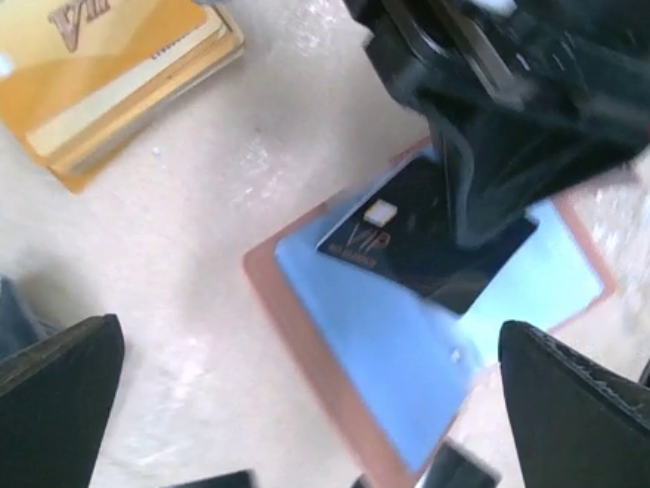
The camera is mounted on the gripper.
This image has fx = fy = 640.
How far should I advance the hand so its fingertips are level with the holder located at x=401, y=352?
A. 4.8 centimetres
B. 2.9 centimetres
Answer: A. 4.8 centimetres
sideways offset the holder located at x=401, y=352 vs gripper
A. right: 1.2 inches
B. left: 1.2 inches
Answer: A. right: 1.2 inches
